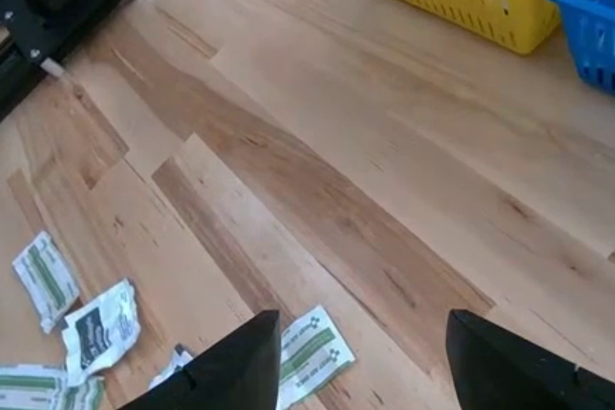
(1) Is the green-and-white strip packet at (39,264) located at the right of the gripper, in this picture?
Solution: no
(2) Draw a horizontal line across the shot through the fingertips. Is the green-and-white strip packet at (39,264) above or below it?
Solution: In the shot, the green-and-white strip packet at (39,264) is above the fingertips.
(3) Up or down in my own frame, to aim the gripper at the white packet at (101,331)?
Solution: To aim directly at the white packet at (101,331), the end effector must shift, in its own frame, down.
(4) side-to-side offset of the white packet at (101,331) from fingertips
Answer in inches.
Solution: With respect to the gripper tips, the lateral displacement of the white packet at (101,331) is 5.9in to the left.
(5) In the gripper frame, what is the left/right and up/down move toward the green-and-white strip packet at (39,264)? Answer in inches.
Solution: The sideways and vertical offset from the gripper's axis to the green-and-white strip packet at (39,264) is 8.8in to the left and 2.9in down.
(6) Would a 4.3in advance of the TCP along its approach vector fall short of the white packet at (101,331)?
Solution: yes
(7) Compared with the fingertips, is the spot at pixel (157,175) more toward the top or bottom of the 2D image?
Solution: The spot at pixel (157,175) is closer to the top edge than the fingertips.
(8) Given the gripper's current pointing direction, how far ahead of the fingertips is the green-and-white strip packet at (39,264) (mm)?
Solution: Projected onto the approach axis, the distance from the fingertips to the green-and-white strip packet at (39,264) comes to 214mm.
